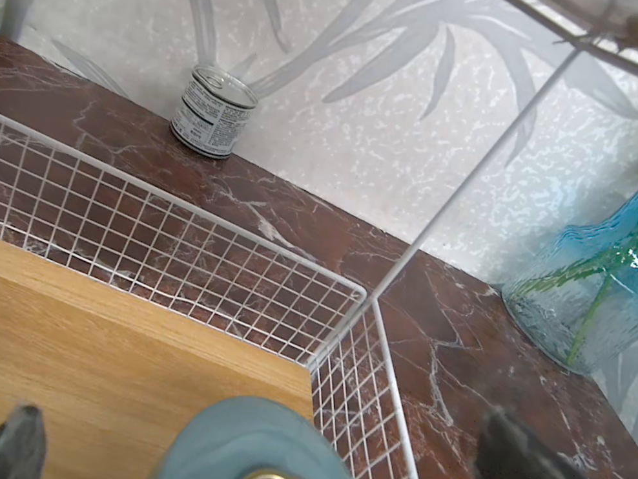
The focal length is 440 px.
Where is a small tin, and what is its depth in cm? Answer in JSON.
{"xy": [218, 102], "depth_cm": 42.7}
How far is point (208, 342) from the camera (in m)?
0.270
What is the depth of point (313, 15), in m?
0.460
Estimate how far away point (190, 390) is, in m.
0.240
